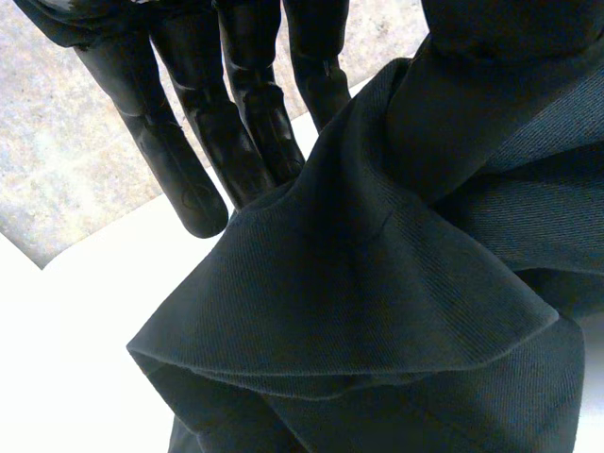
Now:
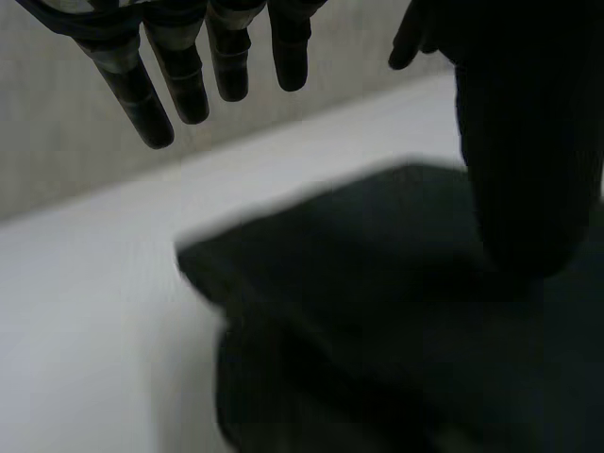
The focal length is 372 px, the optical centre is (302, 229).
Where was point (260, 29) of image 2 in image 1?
out of view
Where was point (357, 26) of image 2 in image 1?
out of view
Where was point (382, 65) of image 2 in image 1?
out of view
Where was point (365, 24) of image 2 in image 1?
out of view
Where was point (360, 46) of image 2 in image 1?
out of view
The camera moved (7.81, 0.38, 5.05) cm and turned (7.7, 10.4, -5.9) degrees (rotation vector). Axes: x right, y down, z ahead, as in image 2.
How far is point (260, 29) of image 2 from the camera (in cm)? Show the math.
In image 1: out of view, so can't triangulate
Depth ~ 67.3 cm
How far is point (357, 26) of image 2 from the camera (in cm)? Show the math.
In image 1: out of view, so can't triangulate
Depth ~ 76.5 cm
